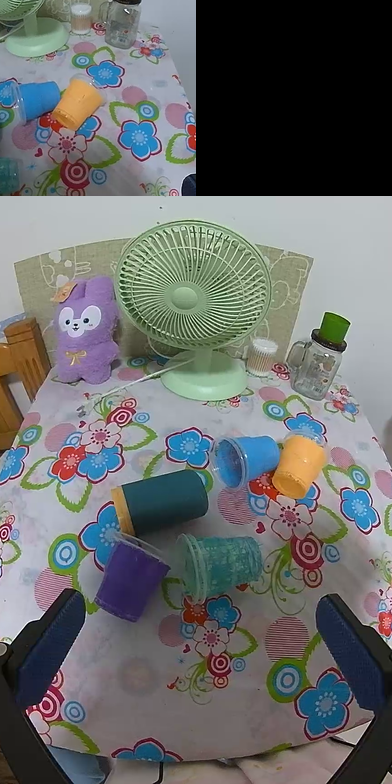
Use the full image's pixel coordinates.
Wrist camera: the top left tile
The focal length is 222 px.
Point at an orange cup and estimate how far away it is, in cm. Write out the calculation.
Position in the image: (79, 102)
Opposite edges: (61, 95), (93, 114)
Size in pixels = √((93 - 61)² + (114 - 95)²) = 37 px
Real size ≈ 6.3 cm
Distance from the camera = focal length · real size / size in pixels = 222 · 6.3 / 37 = 37.8 cm
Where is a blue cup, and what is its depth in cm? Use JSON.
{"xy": [35, 97], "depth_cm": 37.1}
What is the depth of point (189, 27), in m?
0.645
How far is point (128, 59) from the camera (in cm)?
52.6
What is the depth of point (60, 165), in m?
0.357
